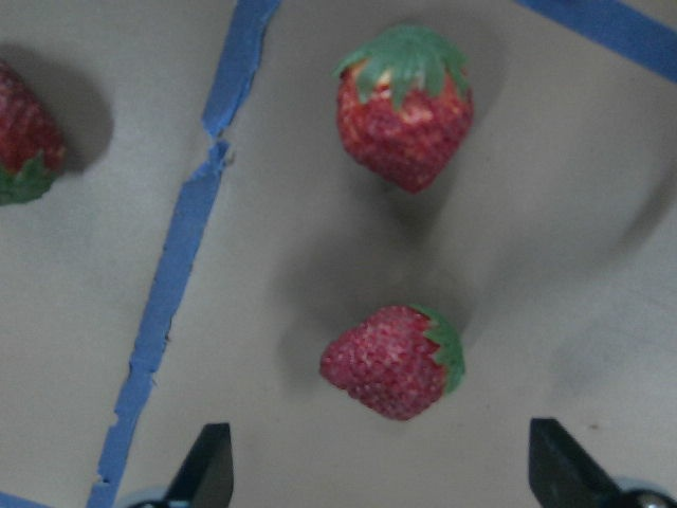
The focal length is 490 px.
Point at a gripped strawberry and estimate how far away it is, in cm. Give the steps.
Position in the image: (396, 362)
Edges: (350, 394), (449, 326)
Size in the image = √((449 - 350)² + (394 - 326)²) = 120 px
True size ≈ 3.3 cm
Depth = focal length × true size / size in the image = 490 × 3.3 / 120 = 13.5 cm
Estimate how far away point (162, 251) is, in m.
0.144
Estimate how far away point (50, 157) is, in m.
0.119
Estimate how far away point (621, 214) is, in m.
0.135
